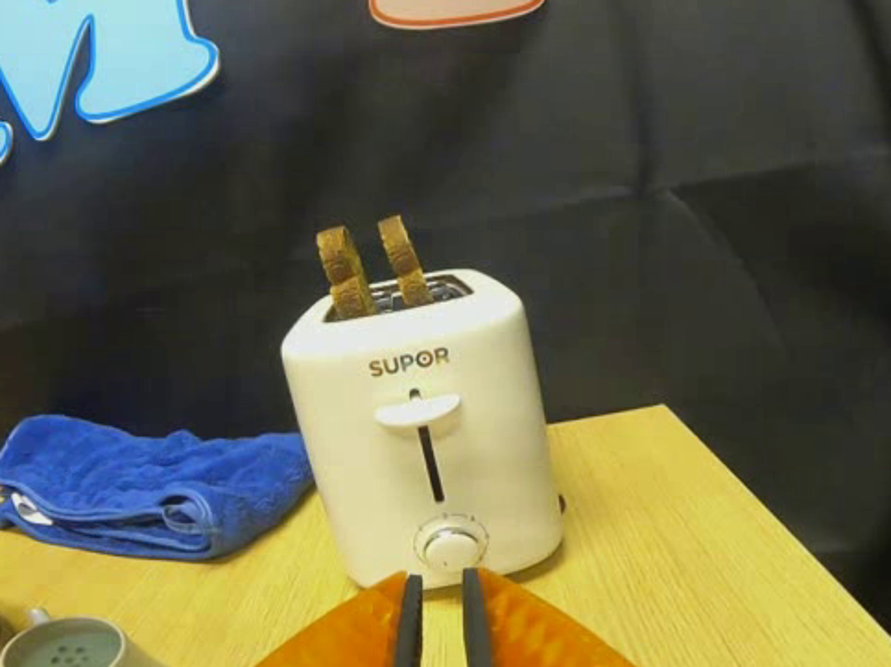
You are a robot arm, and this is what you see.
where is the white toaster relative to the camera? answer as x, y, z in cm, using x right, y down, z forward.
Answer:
[-1.0, 2.9, 25.2]
